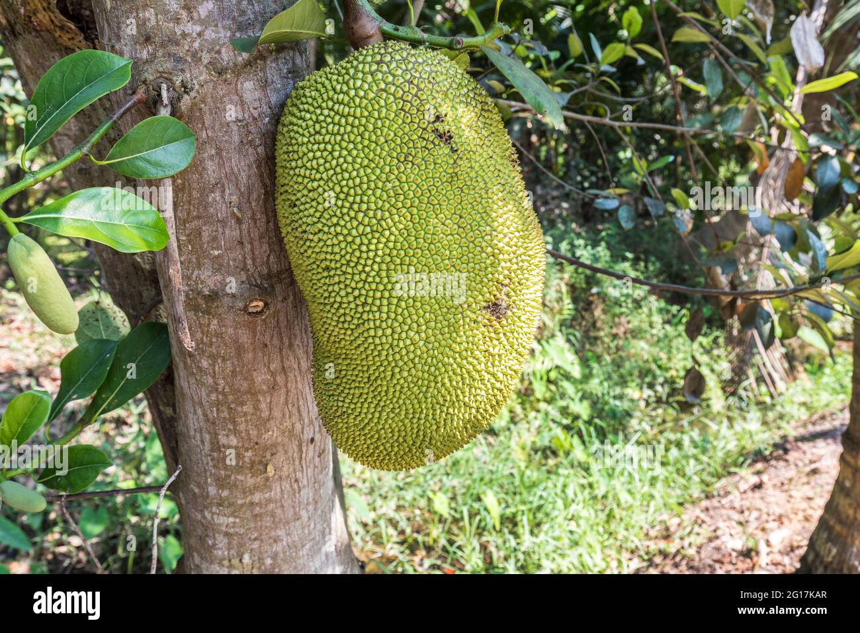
Seen from the camera, the wire-like branch at pixel (x=157, y=519) lies at a depth of 87 cm.
The camera sees the green leaf at pixel (x=105, y=220) at a depth of 75 cm.
The image puts the jackfruit at pixel (x=407, y=251) at a depth of 85 cm.
Of the small unripe fruit at pixel (x=42, y=285) and pixel (x=339, y=202), the lower depth value goes to the small unripe fruit at pixel (x=42, y=285).
The camera sees pixel (x=397, y=168) at a depth of 84 cm.
The image puts pixel (x=153, y=62) at a depth of 82 cm.
From the lens, pixel (x=268, y=117) is about 87 cm away.
